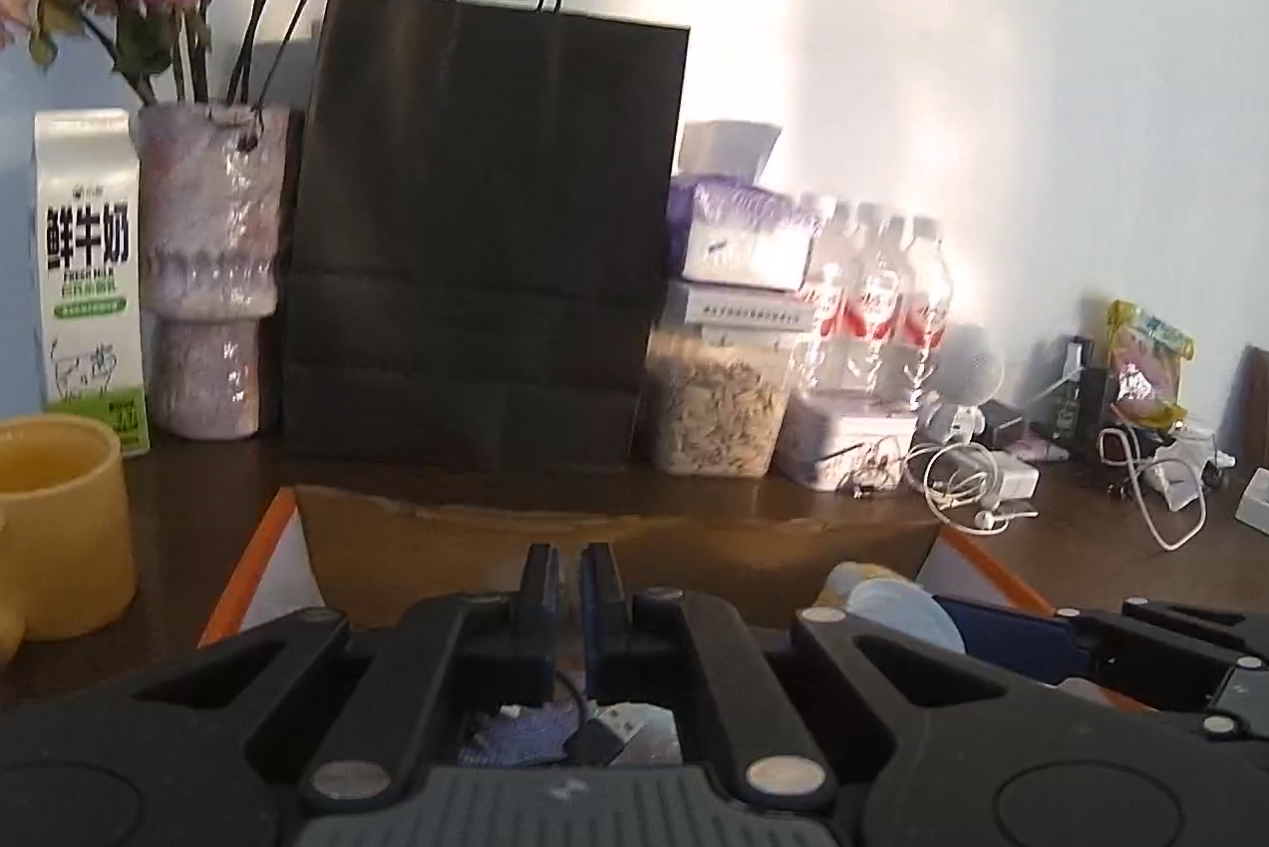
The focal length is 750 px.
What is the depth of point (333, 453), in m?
0.51
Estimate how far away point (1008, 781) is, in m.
0.05
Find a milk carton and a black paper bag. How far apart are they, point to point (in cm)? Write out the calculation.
Milk carton: pixel (86, 262), depth ≈ 39.4 cm
Black paper bag: pixel (485, 232), depth ≈ 49.2 cm
Difference across the image ≈ 24.9 cm
Depth difference = 49.2 - 39.4 = 9.8 cm
Total distance = sqrt(difference across the image^2 + depth difference^2) = sqrt(24.9^2 + 9.8^2) = 26.8 cm
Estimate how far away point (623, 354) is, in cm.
52.3
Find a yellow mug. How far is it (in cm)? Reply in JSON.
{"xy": [38, 530], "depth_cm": 24.6}
